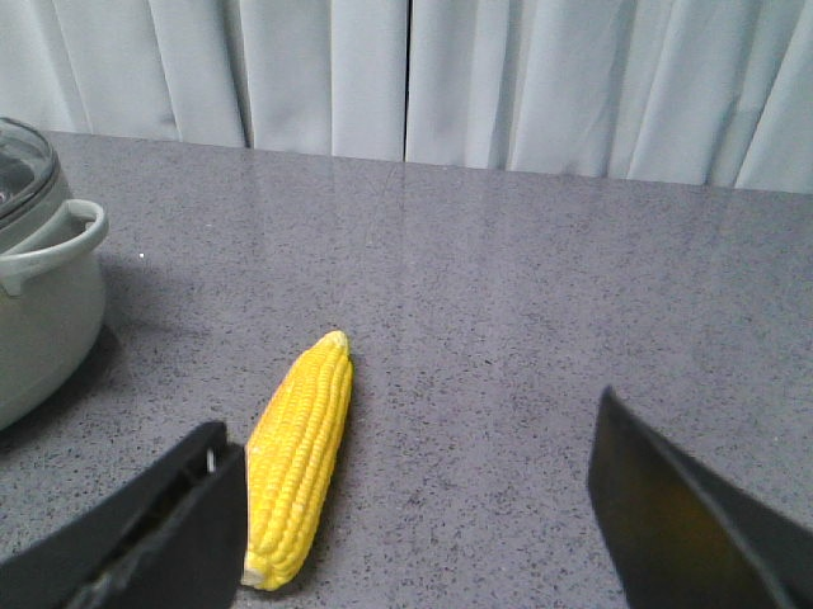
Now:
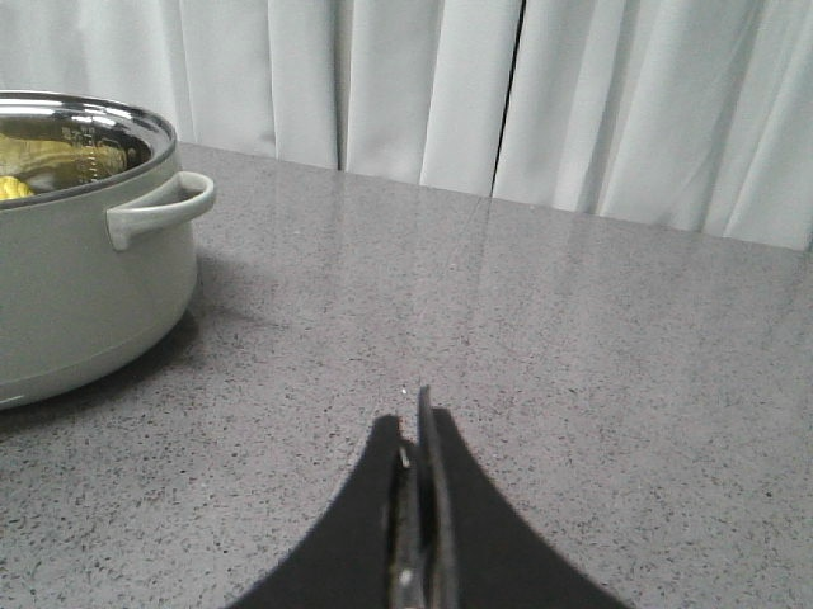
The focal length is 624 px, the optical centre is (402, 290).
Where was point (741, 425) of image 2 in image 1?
[640, 375]
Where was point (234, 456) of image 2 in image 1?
hidden
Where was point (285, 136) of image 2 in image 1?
[185, 117]
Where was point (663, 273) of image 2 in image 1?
[570, 226]
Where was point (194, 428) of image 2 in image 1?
[123, 455]
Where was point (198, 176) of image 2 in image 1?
[87, 203]
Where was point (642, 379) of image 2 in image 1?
[551, 341]
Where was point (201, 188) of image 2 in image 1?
[92, 215]
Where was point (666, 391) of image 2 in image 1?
[573, 350]
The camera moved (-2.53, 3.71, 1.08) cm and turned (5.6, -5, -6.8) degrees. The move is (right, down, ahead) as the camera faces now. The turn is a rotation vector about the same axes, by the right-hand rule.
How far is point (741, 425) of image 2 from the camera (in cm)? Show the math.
In image 1: (640, 375)
Lens distortion: small
Without the rotation = (640, 375) rotated by (-5.6, 5, 6.8) degrees = (694, 475)
Parallax in y = 475 − 425 = 50 px
Pixels from centre = 475 − 290 = 185 px
Depth = (focal length × move down − pixels from centre × move ahead) / parallax = (624 × 3.71 − 185 × 1.08) / 50 = (2315.04 − 199.8) / 50 = 2115.24 / 50 = 42.3 cm
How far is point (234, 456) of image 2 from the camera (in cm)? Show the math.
In image 1: hidden, so can't triangulate
Estimated depth ≈ 35.7 cm
